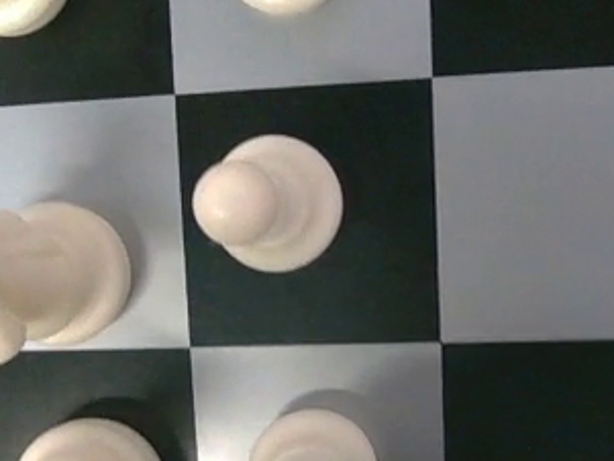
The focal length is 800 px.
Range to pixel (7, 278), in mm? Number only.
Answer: 83
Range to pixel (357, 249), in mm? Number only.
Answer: 97
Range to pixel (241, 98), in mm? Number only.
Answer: 99
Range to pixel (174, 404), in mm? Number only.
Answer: 102
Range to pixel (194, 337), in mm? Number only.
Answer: 101
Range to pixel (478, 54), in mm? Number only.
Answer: 94
